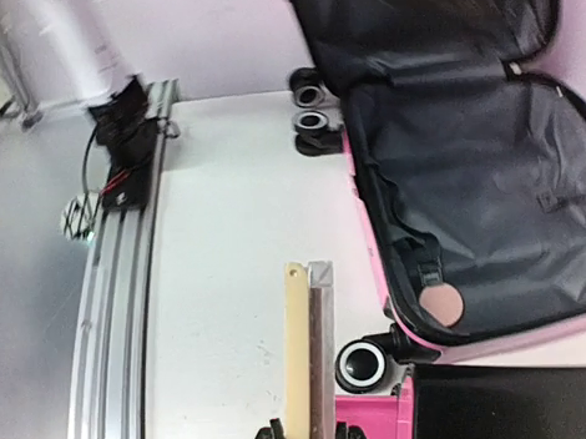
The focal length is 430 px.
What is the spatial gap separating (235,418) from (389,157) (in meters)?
0.420

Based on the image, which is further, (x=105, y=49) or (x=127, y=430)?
(x=105, y=49)

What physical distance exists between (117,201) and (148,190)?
0.164 feet

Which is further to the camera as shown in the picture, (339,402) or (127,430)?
(127,430)

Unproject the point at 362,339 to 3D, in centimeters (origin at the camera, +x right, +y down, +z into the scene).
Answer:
(7.1, 12.4, 42.5)

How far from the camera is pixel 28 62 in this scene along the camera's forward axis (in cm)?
69.5

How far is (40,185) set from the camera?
0.645 meters

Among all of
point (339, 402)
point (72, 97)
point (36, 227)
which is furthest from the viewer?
point (72, 97)

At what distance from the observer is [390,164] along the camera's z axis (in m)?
0.614

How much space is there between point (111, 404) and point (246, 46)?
594 mm

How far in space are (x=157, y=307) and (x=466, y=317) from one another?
0.377 metres

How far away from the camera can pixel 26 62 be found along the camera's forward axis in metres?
0.695

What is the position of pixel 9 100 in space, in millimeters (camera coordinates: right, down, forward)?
(-591, -250, 738)

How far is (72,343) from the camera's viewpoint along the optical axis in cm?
47.2

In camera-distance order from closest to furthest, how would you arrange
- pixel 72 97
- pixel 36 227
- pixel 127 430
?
pixel 127 430, pixel 36 227, pixel 72 97

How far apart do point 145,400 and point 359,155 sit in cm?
38.3

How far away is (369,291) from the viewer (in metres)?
0.515

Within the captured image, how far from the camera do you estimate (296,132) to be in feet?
2.276

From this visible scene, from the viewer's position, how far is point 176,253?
0.561 meters

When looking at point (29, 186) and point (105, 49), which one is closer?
point (105, 49)

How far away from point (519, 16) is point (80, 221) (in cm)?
78.5

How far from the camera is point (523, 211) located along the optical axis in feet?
1.806

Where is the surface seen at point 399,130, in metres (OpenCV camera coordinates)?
(0.164, -0.139, 0.641)
